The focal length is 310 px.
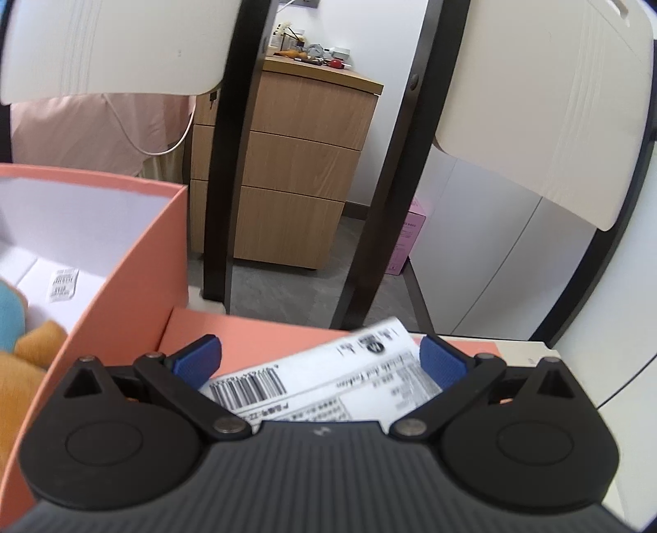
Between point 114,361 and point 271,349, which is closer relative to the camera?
point 114,361

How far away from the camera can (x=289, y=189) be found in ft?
2.418

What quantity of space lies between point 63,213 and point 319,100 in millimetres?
549

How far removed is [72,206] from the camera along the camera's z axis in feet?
0.657

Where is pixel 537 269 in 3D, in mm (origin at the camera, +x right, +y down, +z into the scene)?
(372, 6, 436)

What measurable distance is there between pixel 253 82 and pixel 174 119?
65.2 centimetres

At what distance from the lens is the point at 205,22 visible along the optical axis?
154mm

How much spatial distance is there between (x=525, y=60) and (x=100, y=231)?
1.262 ft

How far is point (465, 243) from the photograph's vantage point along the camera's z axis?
67.8cm

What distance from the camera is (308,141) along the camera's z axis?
2.159ft

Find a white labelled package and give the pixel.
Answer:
[329, 390]

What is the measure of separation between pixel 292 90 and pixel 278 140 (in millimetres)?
122

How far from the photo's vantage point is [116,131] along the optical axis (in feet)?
1.445

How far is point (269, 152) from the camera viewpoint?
0.670m

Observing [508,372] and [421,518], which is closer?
[421,518]

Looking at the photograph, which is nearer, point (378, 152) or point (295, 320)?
point (295, 320)

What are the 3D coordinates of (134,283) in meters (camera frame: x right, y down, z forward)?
(-0.101, 0.009, 0.144)

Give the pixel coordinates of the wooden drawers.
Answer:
[283,172]

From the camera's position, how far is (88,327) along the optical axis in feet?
0.330
